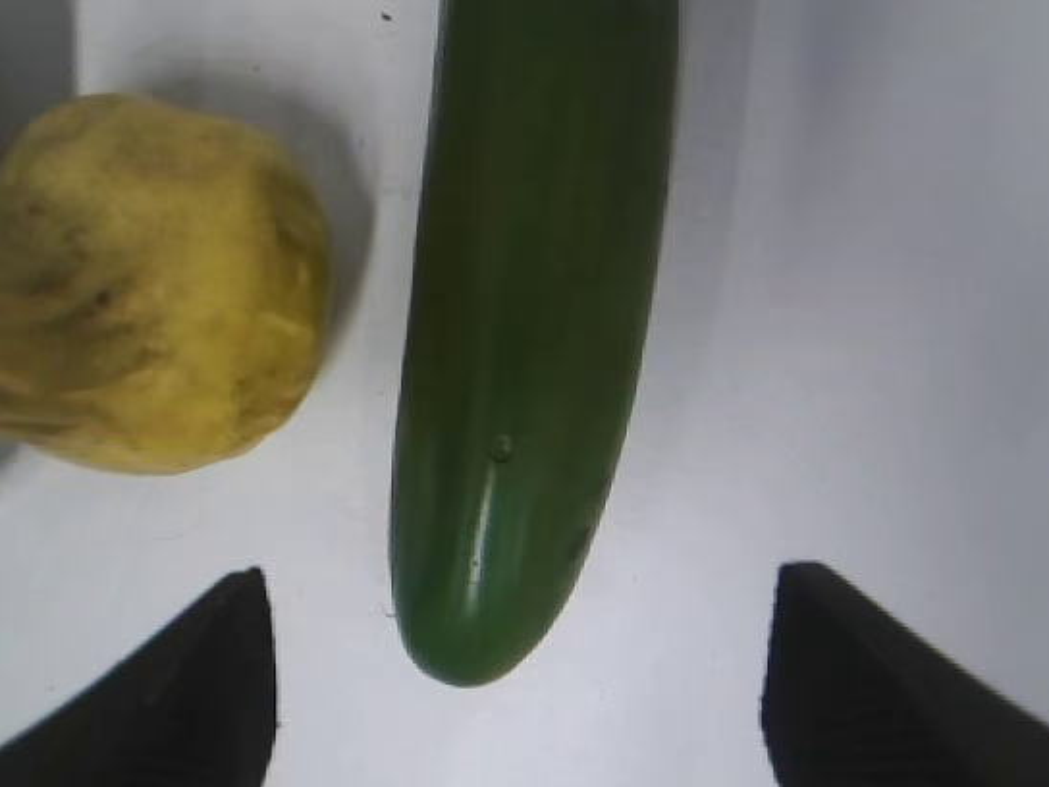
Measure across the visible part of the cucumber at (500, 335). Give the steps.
True size ~ 4.7 cm
Edge pixels: (408, 326), (642, 351)
Size in pixels = sqrt((642 - 408)**2 + (351 - 326)**2) = 235 px
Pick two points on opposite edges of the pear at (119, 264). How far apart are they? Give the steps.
True size ~ 7.0 cm
Edge pixels: (119, 93), (119, 471)
Size in pixels = 471 - 93 = 378 px
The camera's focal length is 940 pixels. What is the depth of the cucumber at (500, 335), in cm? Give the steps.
Distance = focal length * true size / size in pixels = 940 * 4.7 / 235 = 18.8 cm
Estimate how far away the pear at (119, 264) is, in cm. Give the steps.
Distance = focal length * true size / size in pixels = 940 * 7.0 / 378 = 17.4 cm
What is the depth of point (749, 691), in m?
0.22
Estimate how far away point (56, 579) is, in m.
0.24
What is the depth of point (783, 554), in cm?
21.4
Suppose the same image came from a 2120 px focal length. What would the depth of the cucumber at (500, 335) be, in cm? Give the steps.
Distance = focal length * true size / size in pixels = 2120 * 4.7 / 235 = 42.4 cm
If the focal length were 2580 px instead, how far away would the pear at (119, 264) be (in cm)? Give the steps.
Distance = focal length * true size / size in pixels = 2580 * 7.0 / 378 = 47.8 cm
